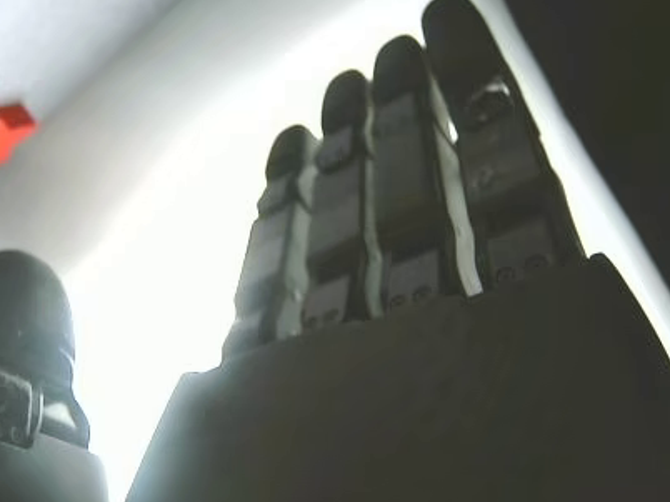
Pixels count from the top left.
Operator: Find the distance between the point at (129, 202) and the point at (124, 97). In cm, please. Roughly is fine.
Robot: 7
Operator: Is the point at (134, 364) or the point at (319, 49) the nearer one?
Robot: point at (319, 49)
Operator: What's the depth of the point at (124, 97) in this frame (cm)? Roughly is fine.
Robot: 34
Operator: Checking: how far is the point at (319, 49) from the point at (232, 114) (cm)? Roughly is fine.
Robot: 7
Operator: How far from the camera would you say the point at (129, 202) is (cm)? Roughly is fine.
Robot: 36
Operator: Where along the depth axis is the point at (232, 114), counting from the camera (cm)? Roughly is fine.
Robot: 34
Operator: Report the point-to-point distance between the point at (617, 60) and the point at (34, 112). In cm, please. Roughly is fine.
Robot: 36
